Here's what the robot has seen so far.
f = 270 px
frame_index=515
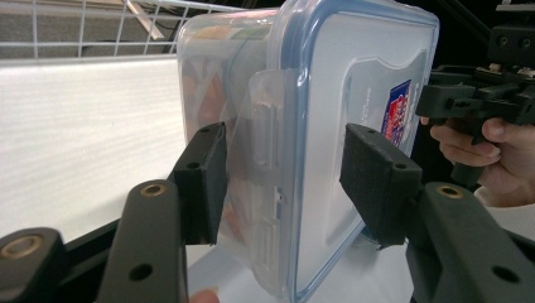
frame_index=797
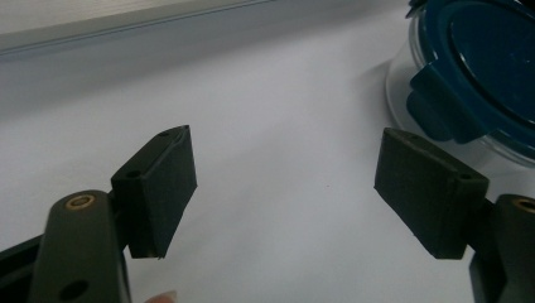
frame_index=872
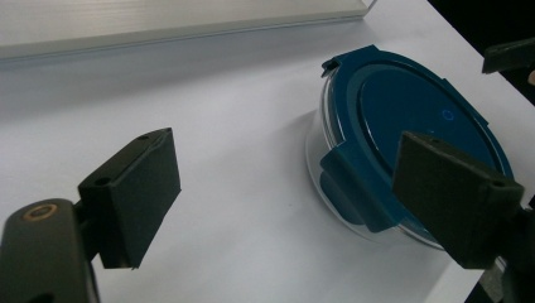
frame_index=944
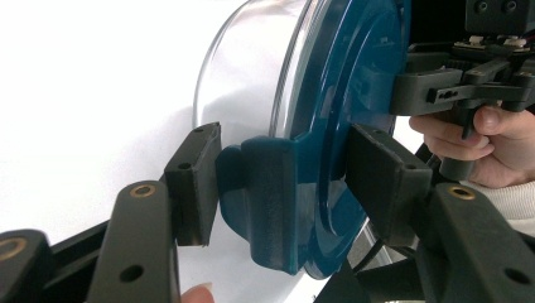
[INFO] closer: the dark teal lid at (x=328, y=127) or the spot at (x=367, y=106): dark teal lid at (x=328, y=127)
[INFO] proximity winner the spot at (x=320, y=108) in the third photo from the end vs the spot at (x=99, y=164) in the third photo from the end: spot at (x=99, y=164) in the third photo from the end
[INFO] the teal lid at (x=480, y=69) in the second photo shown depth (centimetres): 17
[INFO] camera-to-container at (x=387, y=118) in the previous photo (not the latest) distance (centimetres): 17
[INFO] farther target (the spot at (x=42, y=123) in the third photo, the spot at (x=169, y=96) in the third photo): spot at (x=169, y=96) in the third photo
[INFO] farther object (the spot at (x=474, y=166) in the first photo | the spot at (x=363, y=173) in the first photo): spot at (x=474, y=166) in the first photo
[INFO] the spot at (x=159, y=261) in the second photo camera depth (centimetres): 13
